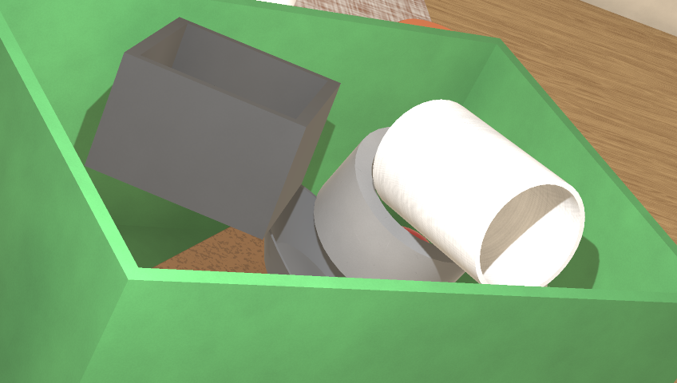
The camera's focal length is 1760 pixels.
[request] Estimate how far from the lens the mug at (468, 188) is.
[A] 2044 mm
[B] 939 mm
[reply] B
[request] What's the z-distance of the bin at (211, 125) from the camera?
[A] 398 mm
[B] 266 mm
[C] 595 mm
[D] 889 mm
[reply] D
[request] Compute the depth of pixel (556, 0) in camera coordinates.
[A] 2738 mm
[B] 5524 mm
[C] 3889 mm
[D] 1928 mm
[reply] C
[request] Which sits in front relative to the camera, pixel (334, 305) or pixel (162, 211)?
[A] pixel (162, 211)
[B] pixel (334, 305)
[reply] B
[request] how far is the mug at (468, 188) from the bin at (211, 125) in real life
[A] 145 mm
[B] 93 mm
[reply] A
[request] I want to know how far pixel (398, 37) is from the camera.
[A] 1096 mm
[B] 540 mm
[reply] A
